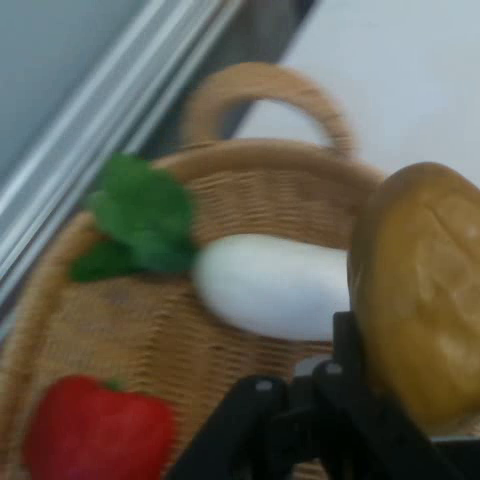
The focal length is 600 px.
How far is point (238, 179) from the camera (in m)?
0.423
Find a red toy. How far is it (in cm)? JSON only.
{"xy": [95, 434], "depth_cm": 32.9}
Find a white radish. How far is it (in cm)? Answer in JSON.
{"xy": [269, 285], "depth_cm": 36.0}
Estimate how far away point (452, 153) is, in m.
0.439
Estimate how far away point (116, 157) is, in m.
0.393
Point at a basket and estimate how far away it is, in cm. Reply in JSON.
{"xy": [120, 339], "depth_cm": 39.7}
